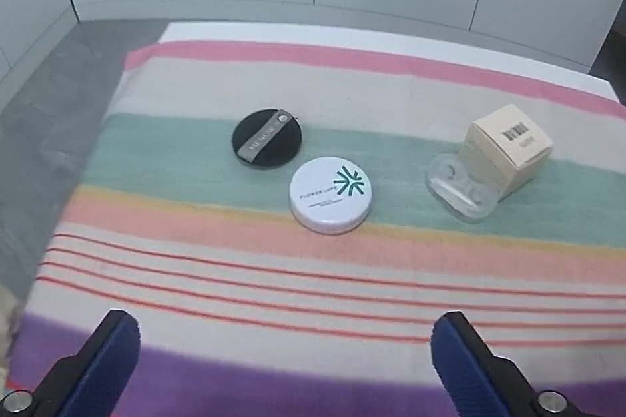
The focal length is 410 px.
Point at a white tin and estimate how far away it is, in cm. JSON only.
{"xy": [330, 196], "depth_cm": 27.5}
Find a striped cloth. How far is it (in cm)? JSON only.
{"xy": [355, 289], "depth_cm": 25.5}
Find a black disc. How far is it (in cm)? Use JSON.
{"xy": [266, 139], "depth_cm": 30.6}
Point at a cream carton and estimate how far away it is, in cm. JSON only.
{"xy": [508, 151], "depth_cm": 25.8}
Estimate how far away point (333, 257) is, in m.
0.268
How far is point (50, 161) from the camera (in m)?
0.937
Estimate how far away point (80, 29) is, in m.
1.280
